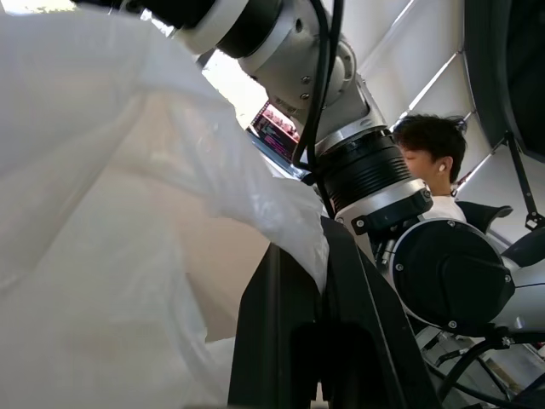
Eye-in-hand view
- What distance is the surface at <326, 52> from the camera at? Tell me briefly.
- Along the camera's viewing axis, the surface at <326, 52> is 178 mm out.
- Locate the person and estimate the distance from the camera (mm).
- <430, 157>, 923 mm
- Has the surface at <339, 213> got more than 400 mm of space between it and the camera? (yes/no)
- no
